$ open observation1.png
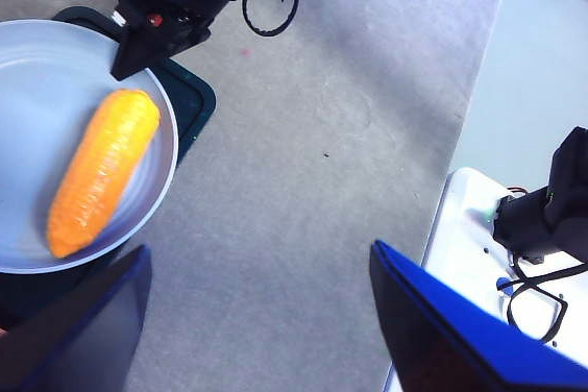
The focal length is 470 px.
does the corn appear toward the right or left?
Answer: left
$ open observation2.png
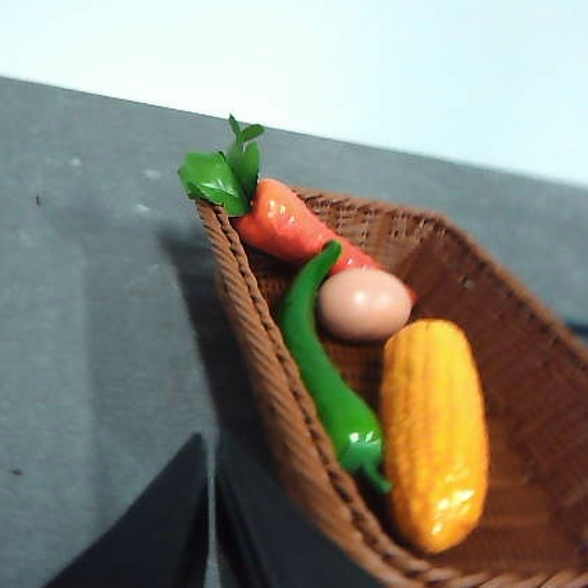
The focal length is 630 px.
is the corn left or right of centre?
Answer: right
